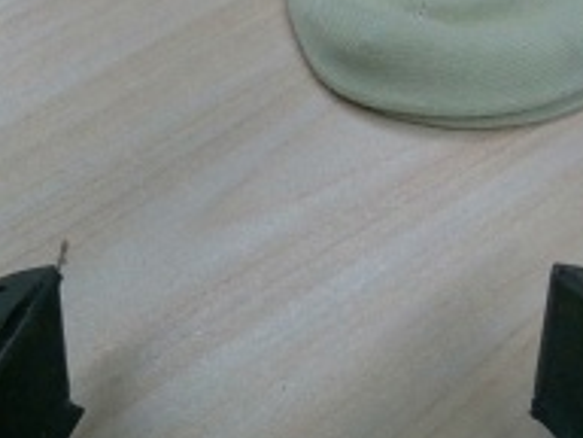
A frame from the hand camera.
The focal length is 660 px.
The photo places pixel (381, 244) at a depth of 12.0 centimeters.
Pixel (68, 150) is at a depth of 12.8 centimeters.
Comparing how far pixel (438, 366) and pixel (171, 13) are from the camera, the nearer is pixel (438, 366).
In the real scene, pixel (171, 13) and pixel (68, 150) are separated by 4.0 centimeters, point to point.
